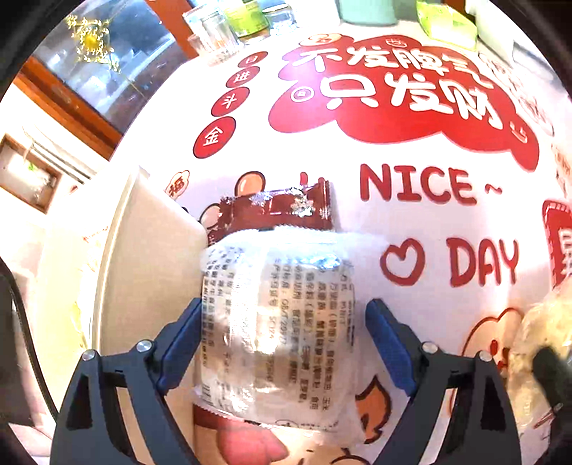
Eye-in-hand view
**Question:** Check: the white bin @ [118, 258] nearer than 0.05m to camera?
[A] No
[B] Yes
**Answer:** [A]

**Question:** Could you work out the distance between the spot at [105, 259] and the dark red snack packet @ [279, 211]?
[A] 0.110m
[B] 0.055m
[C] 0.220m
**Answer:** [A]

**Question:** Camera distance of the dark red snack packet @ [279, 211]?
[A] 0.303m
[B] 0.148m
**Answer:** [B]

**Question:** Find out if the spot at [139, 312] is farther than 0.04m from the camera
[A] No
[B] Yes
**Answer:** [B]

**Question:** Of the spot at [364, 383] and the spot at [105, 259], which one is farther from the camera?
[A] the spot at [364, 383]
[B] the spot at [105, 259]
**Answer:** [A]

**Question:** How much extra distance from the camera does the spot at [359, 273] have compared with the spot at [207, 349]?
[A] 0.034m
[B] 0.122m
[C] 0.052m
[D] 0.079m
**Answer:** [A]

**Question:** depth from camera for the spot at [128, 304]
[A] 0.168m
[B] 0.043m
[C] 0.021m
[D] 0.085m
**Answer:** [D]

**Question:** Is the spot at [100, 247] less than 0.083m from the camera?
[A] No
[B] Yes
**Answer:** [A]

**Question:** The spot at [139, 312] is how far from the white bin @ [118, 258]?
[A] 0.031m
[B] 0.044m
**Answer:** [A]

